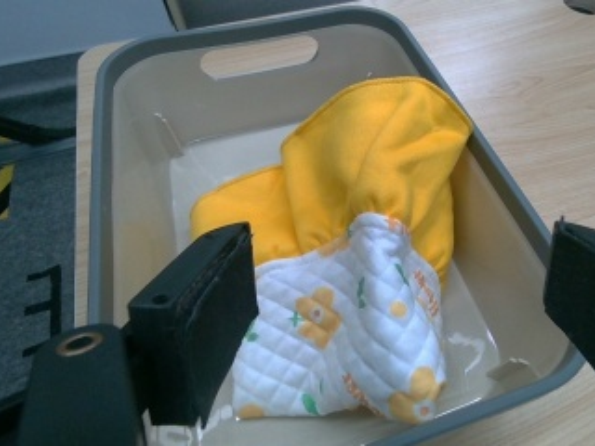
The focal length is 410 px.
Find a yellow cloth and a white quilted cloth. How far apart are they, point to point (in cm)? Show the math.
Yellow cloth: at (370, 153), depth ≈ 18.7 cm
White quilted cloth: at (341, 352), depth ≈ 18.6 cm
Gap across the image ≈ 9.3 cm
Depth gap = 18.7 − 18.6 = 0.1 cm
Total distance = √(gap across the image² + depth gap²) = √(9.3² + 0.1²) = 9.3 cm
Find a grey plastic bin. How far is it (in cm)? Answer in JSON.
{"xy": [190, 127], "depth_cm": 30.7}
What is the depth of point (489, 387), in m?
0.225
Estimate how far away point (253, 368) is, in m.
0.208
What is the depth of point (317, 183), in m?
0.228
